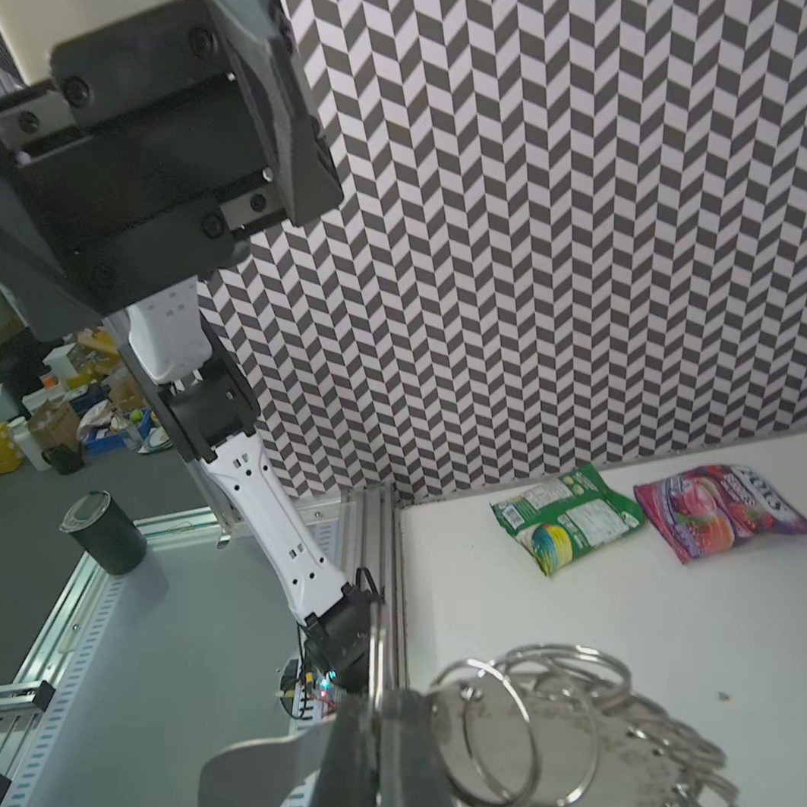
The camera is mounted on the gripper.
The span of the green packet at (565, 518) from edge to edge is 14.9 centimetres.
